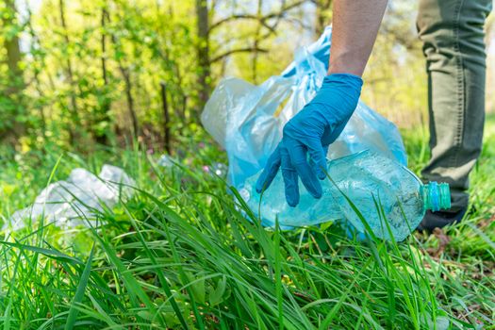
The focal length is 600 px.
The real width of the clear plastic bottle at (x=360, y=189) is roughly 11.6 cm.
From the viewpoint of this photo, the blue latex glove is 85.2 cm away.
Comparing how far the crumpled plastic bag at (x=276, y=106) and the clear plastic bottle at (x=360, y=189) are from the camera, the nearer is the clear plastic bottle.
